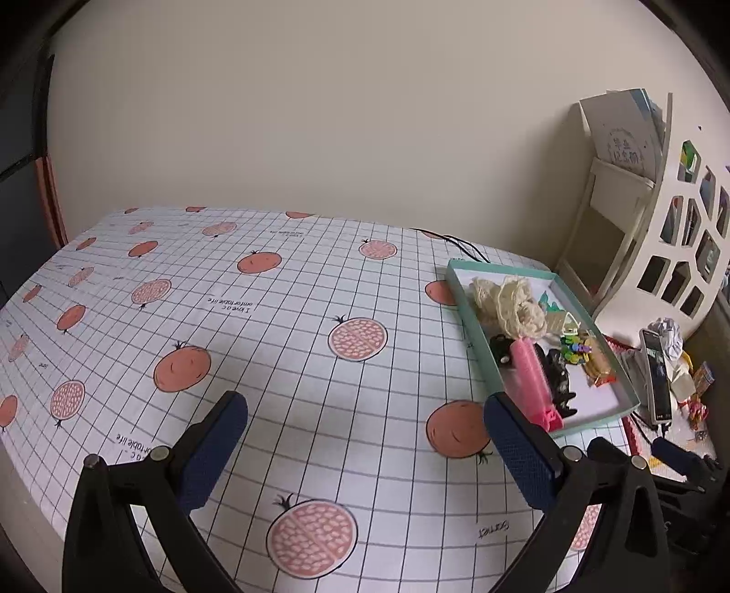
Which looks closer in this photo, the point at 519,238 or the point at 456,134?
the point at 456,134

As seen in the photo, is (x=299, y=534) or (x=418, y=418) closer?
(x=299, y=534)

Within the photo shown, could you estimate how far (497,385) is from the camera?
0.821ft

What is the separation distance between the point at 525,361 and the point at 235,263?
416mm

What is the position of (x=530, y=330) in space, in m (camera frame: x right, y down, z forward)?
(0.188, 0.019, 0.276)

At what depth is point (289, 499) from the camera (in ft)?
0.57

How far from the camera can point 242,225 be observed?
0.51 meters

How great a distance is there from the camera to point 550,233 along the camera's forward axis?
1.825 feet

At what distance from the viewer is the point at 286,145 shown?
538mm

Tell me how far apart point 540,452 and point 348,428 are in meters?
0.19

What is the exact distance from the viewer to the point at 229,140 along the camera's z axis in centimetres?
53.6

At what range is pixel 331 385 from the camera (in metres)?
0.26

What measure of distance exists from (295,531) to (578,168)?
0.79 metres

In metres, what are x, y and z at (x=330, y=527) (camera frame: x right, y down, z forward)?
(-0.025, 0.157, 0.161)

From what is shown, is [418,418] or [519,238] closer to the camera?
[418,418]

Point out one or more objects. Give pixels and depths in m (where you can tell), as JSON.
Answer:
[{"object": "black cable", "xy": [455, 242]}, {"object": "shallow teal tray", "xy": [484, 340], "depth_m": 0.287}]

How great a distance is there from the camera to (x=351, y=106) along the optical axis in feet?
1.54

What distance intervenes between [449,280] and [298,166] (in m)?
0.43
